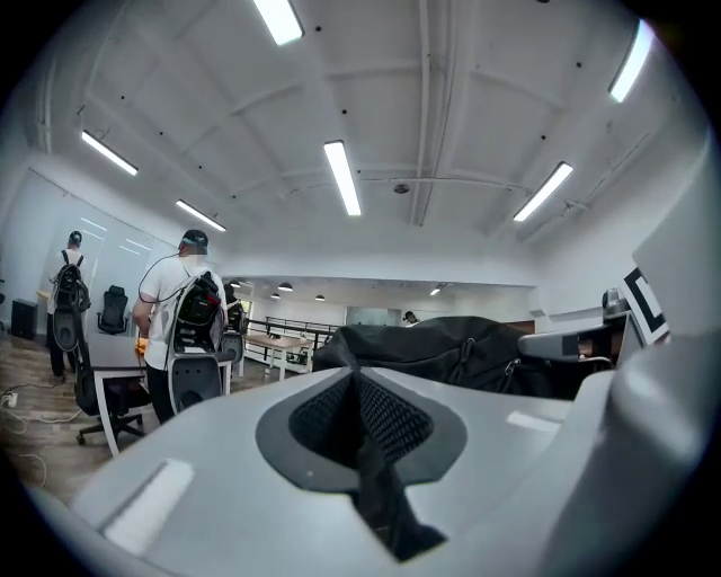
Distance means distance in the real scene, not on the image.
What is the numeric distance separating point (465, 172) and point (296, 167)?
9.048 ft

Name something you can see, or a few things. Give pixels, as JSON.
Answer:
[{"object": "black strap", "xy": [377, 496]}]

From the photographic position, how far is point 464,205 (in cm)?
268.6

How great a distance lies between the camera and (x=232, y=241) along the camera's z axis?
4327 mm

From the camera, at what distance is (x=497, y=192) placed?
7.038 feet

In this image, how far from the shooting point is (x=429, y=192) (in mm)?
2494

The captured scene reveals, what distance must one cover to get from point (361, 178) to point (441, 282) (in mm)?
2425

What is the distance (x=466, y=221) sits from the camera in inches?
121.61

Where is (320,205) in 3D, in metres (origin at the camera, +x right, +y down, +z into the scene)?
(-0.784, -1.739, 3.468)

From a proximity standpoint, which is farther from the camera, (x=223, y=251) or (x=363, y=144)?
(x=223, y=251)

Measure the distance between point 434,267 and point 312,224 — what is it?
2932 mm

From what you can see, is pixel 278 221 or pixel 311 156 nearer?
pixel 311 156

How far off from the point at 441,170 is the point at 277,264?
3804mm

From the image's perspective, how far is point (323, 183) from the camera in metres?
2.850

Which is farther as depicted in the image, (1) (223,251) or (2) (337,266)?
(1) (223,251)

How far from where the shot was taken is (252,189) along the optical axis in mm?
3026

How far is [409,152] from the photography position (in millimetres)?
2018

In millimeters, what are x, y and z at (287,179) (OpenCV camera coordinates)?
(-1302, -2006, 2795)
